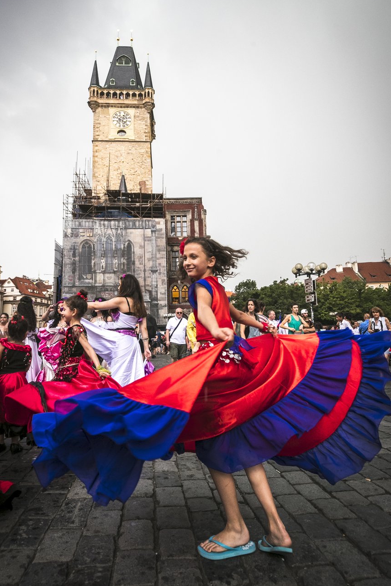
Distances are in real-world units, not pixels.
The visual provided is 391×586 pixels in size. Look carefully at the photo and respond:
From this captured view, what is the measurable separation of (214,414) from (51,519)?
1.58 m

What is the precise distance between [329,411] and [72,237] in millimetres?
34625

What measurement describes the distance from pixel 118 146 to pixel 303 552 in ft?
163

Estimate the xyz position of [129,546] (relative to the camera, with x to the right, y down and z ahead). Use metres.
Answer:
(-0.41, 1.55, 2.42)

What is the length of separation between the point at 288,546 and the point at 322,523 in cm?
55

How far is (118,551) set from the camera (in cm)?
236

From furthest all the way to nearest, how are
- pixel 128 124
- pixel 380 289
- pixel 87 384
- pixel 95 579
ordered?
pixel 380 289
pixel 128 124
pixel 87 384
pixel 95 579

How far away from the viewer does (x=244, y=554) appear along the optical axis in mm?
2314

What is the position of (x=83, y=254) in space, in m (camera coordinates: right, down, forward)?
(-10.18, -3.52, 34.48)

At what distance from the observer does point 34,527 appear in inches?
106

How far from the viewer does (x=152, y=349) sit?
19120mm

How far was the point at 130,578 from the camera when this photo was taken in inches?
82.4

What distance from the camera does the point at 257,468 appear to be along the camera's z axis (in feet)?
7.61

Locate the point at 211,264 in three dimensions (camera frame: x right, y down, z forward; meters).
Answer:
(0.12, -0.21, 2.84)

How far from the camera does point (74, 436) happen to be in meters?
2.20

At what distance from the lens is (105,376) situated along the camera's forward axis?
430 centimetres

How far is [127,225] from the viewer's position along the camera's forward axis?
117 ft

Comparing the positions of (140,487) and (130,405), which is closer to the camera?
(130,405)

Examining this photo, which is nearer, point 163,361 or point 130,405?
point 130,405

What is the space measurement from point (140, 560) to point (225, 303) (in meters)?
1.59

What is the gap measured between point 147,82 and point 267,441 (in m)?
56.5

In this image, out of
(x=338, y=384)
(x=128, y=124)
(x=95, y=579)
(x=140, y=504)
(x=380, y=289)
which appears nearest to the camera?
(x=95, y=579)

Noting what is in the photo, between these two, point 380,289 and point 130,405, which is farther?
point 380,289
